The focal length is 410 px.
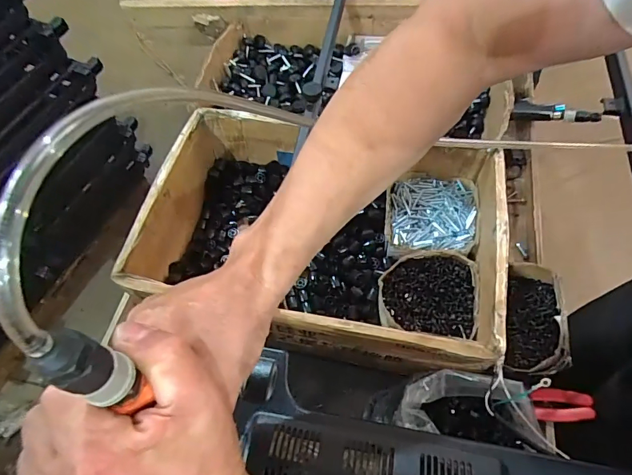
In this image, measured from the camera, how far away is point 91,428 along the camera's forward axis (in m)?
0.199

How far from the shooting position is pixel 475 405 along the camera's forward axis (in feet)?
1.848

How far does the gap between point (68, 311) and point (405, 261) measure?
1.301m

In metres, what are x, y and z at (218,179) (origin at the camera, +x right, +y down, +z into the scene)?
(-0.193, -0.114, 0.814)

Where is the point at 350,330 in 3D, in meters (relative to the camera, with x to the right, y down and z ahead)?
(0.042, 0.116, 0.511)

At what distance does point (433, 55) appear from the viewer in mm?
279

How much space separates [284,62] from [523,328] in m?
0.733

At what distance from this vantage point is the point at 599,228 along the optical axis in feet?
6.046

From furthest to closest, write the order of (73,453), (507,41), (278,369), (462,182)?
(462,182) → (278,369) → (507,41) → (73,453)

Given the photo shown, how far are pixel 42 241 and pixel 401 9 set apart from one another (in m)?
1.242

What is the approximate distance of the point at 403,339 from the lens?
1.641 feet

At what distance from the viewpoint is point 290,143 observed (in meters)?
0.744

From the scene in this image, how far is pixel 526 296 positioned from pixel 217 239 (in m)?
0.545

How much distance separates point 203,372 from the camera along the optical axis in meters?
0.227

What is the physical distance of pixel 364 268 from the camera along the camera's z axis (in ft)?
2.295

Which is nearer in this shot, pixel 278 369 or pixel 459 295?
pixel 278 369

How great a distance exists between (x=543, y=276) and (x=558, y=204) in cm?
141.3

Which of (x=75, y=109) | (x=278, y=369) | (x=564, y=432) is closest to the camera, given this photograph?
(x=278, y=369)

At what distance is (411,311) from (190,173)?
1.458ft

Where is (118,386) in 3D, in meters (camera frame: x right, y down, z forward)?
(-0.093, 0.070, 0.193)

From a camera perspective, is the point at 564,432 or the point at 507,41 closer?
the point at 507,41

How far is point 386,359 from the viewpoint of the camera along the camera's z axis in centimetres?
56.5
